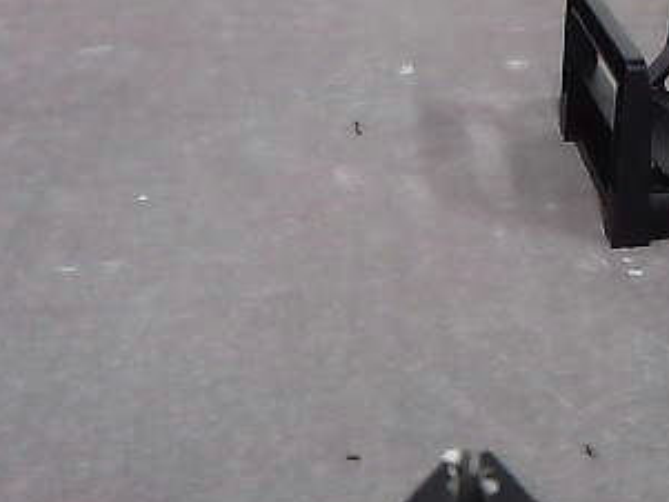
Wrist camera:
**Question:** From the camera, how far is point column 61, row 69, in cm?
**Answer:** 61.4 centimeters

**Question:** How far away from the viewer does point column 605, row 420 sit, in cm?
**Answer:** 31.2 centimeters

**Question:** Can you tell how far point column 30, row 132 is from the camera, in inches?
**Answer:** 21.2 inches

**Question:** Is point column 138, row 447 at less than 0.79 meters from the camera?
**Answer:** yes

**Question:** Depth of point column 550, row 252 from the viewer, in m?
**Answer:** 0.403 meters

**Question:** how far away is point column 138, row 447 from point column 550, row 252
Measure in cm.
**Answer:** 17.8 centimeters

